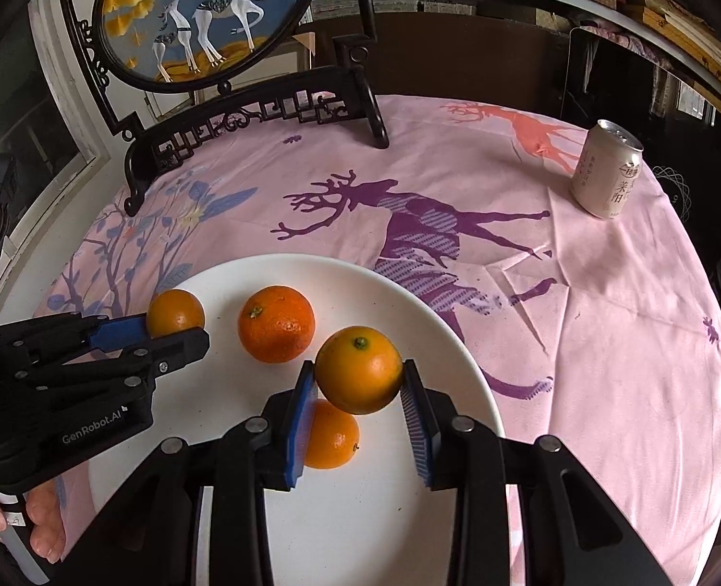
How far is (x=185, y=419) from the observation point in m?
0.16

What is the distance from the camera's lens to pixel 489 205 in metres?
0.23

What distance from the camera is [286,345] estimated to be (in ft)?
0.50

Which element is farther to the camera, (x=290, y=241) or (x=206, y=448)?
(x=290, y=241)

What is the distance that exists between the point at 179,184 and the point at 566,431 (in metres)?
0.49

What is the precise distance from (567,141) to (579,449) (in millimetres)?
399

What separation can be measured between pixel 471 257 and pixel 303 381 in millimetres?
155

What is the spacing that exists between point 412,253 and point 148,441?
0.773 feet

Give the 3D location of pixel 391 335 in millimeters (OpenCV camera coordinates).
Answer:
(17, 23, 160)

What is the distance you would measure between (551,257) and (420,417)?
187 millimetres

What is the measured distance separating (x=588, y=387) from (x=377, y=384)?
145mm

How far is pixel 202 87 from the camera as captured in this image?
274 millimetres

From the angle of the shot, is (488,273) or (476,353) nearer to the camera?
(476,353)

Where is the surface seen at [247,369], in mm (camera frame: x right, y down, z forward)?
(-71, 48, 172)

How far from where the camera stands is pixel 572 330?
0.523ft

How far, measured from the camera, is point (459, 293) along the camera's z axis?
185 mm

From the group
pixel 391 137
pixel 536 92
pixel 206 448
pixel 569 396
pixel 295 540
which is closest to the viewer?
pixel 206 448

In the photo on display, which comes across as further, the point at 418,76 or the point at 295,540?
the point at 418,76

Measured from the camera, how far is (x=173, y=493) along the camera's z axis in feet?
0.15

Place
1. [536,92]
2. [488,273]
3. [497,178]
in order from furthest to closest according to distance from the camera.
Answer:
[536,92] > [497,178] > [488,273]

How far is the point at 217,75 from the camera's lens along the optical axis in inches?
10.56

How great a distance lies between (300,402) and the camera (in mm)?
86

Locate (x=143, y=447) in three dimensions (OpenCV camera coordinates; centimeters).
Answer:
(-15.0, 10.7, 14.3)
